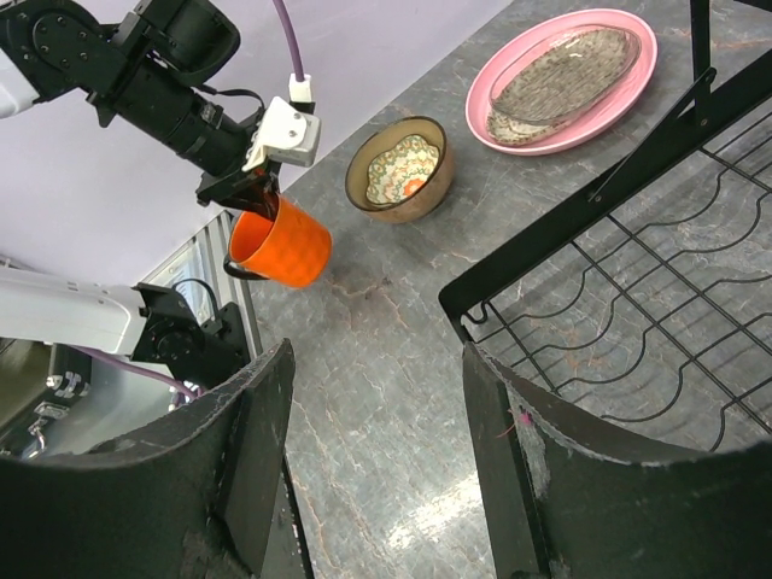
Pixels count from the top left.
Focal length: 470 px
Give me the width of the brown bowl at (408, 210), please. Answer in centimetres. Roughly 12.7 centimetres.
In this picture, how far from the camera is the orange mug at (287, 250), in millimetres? Roughly 505 millimetres.
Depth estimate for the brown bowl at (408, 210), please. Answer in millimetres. Roughly 506 millimetres.
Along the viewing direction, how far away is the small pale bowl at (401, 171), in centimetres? Roughly 57.6 centimetres.
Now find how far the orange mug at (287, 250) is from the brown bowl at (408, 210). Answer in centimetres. Roughly 13.6 centimetres.
